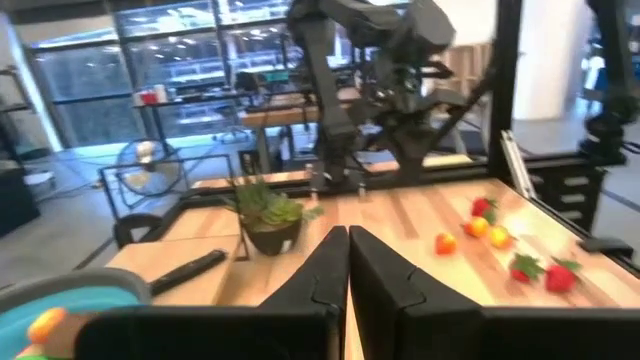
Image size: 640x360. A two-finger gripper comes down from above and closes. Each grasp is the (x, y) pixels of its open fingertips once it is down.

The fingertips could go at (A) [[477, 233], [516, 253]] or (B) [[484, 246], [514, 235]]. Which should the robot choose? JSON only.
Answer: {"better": "B", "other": "blocked"}

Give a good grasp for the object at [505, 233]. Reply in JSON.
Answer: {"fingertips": [[481, 238], [519, 244]]}

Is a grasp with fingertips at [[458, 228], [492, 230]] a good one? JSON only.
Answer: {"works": true}

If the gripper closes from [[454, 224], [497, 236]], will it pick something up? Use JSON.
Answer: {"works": false, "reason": "blocked"}

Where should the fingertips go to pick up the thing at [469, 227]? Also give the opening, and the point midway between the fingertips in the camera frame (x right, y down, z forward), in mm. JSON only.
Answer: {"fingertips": [[463, 232], [491, 231]], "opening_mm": 44, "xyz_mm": [252, 80, 524]}

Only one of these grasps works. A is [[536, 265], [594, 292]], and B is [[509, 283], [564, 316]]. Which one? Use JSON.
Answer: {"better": "A", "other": "misses"}

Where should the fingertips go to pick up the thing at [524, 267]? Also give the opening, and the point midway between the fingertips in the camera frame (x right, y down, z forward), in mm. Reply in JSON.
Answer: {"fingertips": [[540, 289], [543, 264]], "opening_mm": 55, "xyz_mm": [281, 120, 410]}

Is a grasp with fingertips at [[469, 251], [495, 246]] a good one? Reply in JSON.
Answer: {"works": false, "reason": "misses"}

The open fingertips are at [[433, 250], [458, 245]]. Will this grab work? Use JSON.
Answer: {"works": true}

